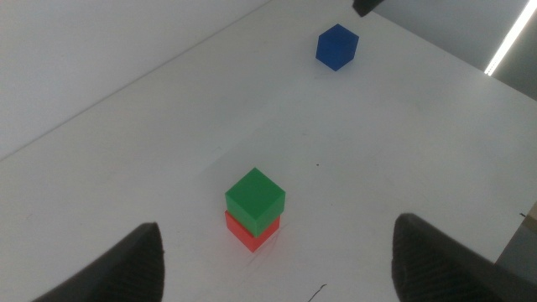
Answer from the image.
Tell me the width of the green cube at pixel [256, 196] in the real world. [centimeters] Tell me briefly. 6.4 centimeters wide.
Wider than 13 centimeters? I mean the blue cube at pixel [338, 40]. No
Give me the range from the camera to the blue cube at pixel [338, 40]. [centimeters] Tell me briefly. Roughly 68.3 centimeters from the viewpoint.
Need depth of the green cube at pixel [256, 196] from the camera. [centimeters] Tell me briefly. Estimated at 43.7 centimeters.
